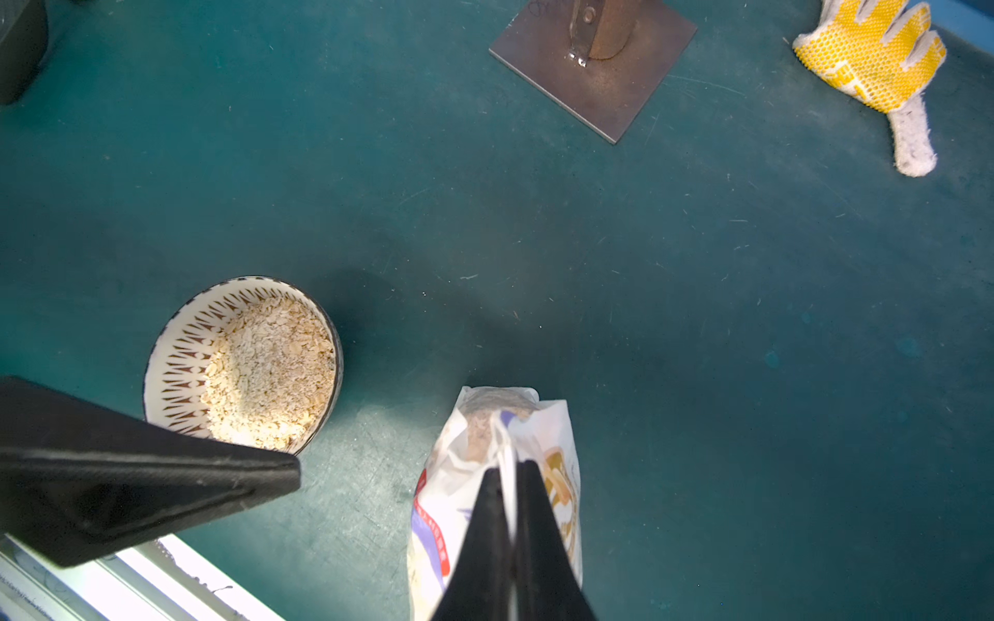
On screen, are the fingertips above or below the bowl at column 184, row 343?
The fingertips appear below the bowl at column 184, row 343 in the photo.
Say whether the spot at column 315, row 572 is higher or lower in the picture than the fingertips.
The spot at column 315, row 572 is lower in the picture.
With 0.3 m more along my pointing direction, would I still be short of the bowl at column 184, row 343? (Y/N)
N.
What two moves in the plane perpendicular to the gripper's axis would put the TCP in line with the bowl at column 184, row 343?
It's 0.201 m to the left and 0.036 m down.
